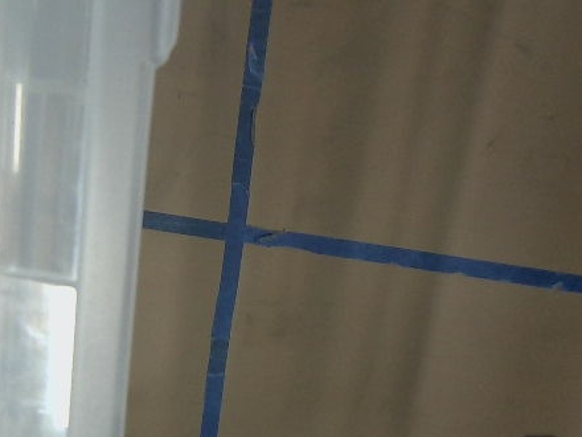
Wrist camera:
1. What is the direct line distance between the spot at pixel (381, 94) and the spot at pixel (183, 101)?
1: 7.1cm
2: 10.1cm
2
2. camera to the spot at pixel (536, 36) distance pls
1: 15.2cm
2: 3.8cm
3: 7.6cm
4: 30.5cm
4
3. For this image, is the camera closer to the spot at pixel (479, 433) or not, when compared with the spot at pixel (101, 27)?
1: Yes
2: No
2
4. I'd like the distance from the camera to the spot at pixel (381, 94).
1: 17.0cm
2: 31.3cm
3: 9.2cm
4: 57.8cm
2
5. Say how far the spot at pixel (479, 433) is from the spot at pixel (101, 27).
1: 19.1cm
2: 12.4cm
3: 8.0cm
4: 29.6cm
4
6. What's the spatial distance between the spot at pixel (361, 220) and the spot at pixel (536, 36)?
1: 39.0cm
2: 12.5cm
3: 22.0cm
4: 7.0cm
2
